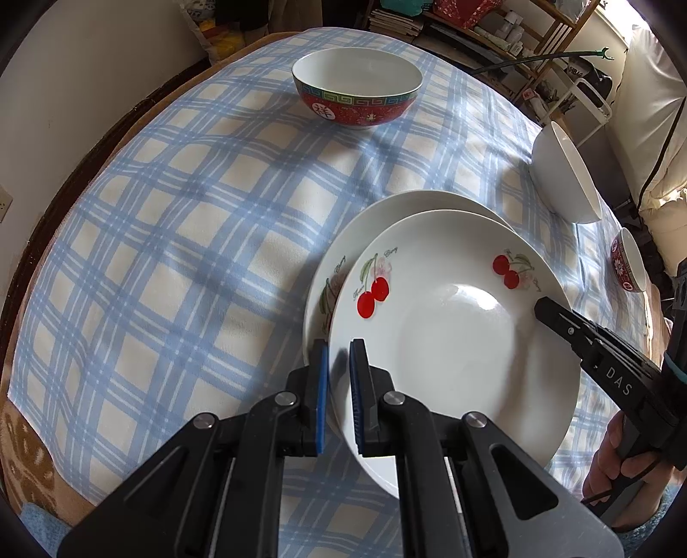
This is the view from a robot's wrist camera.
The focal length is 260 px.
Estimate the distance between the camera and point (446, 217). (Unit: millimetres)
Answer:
149
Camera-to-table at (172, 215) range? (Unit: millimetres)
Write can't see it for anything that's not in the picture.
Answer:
153
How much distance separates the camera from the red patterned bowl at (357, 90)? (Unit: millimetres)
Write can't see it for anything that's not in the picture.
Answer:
205
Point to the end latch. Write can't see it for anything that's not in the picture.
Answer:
can't see it
